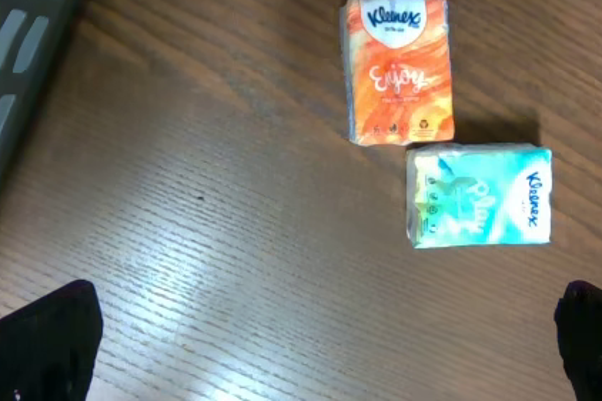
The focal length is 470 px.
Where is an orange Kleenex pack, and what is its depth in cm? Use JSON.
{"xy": [395, 22], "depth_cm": 22.9}
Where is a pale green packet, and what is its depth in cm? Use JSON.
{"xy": [478, 186], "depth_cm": 23.7}
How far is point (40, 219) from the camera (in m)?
0.251
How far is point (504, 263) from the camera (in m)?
0.276
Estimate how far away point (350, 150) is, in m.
0.262
